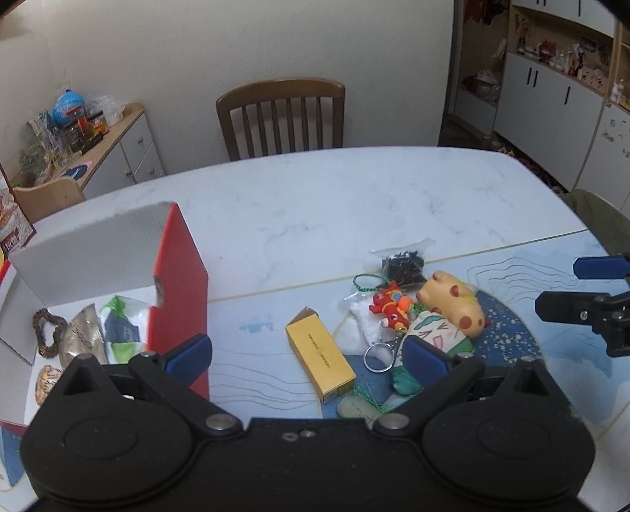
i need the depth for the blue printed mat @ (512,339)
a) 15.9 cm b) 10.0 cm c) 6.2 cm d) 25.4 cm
d
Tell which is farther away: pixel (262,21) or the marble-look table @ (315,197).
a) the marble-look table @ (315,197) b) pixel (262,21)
b
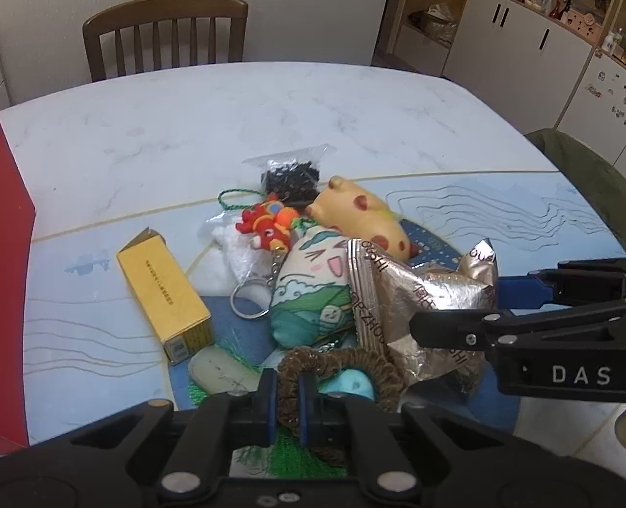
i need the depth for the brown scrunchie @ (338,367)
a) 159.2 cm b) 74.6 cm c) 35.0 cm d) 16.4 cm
d
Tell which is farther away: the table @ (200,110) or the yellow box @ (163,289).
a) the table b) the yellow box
a
